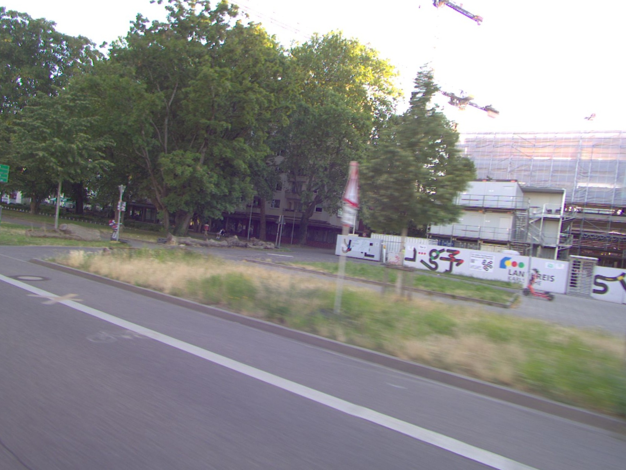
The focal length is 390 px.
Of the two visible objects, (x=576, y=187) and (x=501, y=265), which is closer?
(x=501, y=265)

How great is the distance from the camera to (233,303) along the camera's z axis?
7739 mm

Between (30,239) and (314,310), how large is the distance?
1502 centimetres

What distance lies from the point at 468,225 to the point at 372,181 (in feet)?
100

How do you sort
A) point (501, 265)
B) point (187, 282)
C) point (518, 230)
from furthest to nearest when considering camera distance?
point (518, 230)
point (501, 265)
point (187, 282)

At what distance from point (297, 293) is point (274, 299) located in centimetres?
170

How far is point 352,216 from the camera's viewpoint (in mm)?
7458

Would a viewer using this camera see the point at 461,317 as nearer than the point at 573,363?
No

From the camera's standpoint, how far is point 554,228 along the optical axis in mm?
41655

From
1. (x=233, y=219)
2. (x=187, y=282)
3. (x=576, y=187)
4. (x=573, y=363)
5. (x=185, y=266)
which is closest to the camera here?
(x=573, y=363)

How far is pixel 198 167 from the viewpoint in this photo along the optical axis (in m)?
23.4

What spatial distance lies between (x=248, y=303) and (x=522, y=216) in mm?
34886

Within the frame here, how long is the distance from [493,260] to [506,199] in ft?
37.8

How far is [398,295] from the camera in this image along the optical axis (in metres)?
10.5

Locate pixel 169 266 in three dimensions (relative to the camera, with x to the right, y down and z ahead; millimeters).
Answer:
(-4166, 898, 11092)

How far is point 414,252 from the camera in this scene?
3002 cm

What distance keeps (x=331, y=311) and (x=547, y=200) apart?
141ft

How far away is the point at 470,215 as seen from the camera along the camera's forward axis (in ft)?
124

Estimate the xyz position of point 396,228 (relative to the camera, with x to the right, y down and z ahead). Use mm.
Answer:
(2339, -155, 10961)

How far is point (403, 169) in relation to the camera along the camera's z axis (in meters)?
9.67

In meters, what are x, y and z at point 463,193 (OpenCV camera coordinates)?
(3.91, -1.03, 10.17)

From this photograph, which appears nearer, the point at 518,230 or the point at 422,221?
the point at 422,221

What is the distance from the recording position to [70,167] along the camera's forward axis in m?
19.8
